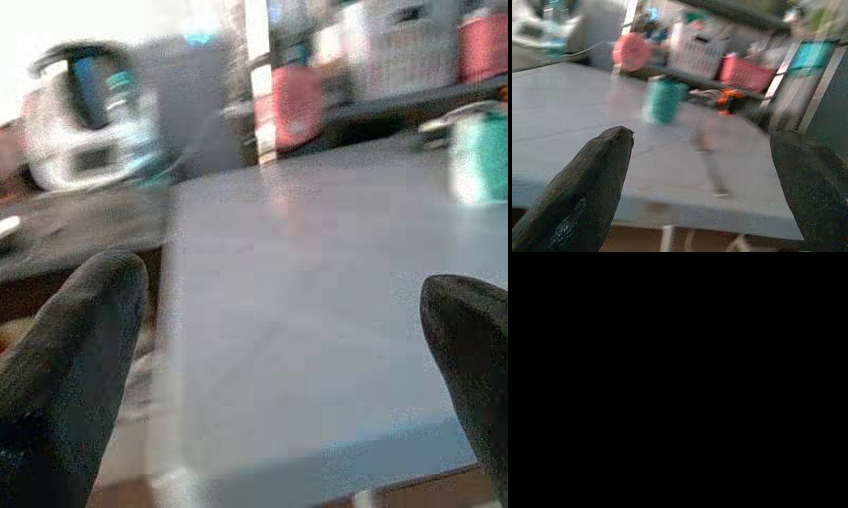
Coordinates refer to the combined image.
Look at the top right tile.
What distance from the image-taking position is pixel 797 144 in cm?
8.2

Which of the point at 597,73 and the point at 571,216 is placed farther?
the point at 597,73

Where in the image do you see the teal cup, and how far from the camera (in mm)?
[663, 100], 490 mm

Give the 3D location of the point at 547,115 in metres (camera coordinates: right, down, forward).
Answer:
(-0.242, -0.012, 0.382)

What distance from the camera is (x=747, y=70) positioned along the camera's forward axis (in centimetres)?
101.3

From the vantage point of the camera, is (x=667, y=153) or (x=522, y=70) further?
(x=522, y=70)

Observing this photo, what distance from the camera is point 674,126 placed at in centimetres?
51.0

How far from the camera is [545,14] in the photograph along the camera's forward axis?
0.948 meters

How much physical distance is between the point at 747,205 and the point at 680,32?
0.797 m

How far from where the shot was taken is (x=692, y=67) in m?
0.975

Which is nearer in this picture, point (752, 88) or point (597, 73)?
point (597, 73)

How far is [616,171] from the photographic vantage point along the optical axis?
82 mm

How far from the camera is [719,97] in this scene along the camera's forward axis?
0.860 meters

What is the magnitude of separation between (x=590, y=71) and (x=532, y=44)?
0.324m

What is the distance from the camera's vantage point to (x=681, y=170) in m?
0.340

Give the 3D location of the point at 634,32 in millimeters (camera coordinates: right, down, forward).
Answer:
(-221, -431, 1007)

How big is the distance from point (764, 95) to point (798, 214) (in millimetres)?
1093

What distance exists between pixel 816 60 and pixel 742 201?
33.46 inches
